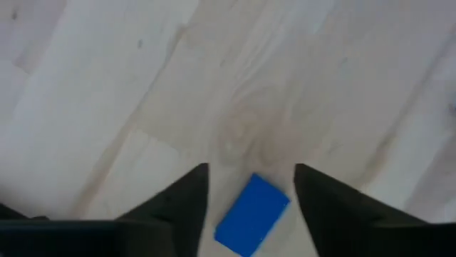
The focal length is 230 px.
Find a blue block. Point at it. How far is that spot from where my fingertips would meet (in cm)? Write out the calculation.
Where the fingertips would meet: at (251, 171), depth ≈ 11.0 cm
Blue block: at (251, 215), depth ≈ 18.6 cm
Forward = object depth − fingertip depth = 18.6 − 11.0 = 7.6 cm
Right of the fingertips ≈ 0.7 cm
Down from the fingertips ≈ 4.9 cm
Distance = √(forward² + right² + down²) = √(7.6² + 0.7² + 4.9²) = 9.1 cm
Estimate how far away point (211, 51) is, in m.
0.187
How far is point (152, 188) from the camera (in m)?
0.200
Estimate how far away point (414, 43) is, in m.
0.184
